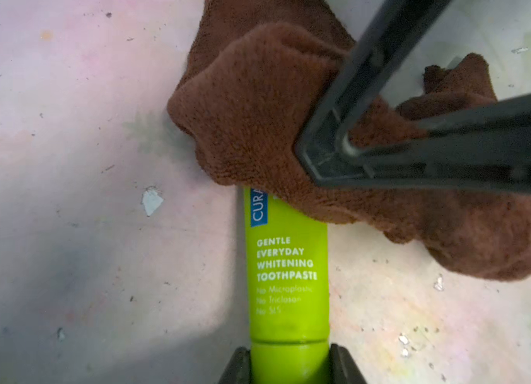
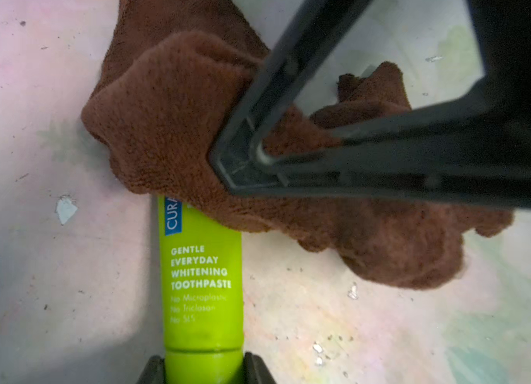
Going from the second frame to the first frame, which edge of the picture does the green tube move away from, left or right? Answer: left
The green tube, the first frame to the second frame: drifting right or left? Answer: left
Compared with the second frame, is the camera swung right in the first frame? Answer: no
